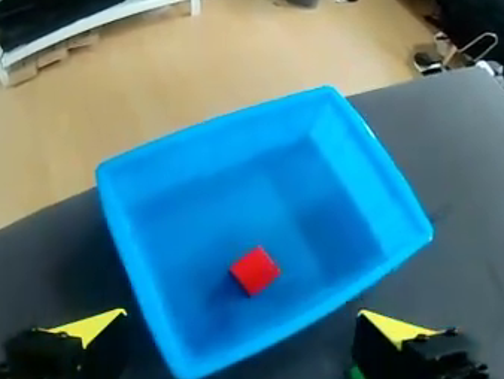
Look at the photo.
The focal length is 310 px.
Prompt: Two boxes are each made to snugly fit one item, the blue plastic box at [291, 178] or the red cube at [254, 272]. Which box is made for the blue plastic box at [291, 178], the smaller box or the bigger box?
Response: the bigger box

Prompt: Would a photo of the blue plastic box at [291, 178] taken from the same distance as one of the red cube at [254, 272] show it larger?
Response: yes

